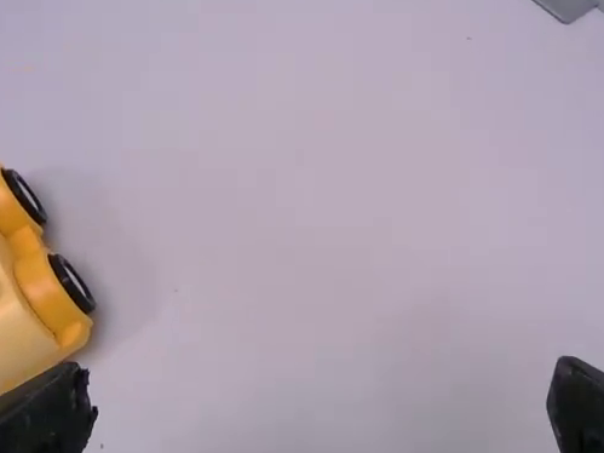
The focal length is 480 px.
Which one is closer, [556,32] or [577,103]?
[577,103]

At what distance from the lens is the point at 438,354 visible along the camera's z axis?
195mm

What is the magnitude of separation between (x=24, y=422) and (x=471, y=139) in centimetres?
22.5

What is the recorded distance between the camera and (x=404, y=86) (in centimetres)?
25.7

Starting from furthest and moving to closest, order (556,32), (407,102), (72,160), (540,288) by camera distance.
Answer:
1. (556,32)
2. (407,102)
3. (72,160)
4. (540,288)

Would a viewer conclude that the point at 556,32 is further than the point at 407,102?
Yes

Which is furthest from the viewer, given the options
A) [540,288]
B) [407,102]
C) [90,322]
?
[407,102]

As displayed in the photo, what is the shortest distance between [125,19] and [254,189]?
0.137 meters

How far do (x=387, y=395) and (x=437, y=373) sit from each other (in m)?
0.022

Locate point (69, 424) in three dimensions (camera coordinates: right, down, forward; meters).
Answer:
(-0.044, 0.037, 0.091)

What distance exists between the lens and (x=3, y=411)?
74mm

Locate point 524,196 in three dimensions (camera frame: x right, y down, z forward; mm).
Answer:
(109, -15, 229)

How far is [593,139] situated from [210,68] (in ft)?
0.689

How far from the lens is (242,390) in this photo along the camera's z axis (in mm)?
187

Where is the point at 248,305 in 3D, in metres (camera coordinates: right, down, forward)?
(-0.022, 0.033, 0.202)

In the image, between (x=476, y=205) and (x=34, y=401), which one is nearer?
(x=34, y=401)

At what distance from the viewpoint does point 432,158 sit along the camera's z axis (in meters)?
0.237

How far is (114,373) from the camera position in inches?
7.43

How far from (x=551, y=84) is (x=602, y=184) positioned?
0.067 meters

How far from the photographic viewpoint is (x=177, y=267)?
0.684 ft

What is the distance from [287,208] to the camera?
0.222 metres

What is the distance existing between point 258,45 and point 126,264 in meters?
0.142

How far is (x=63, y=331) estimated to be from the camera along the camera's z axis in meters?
0.176
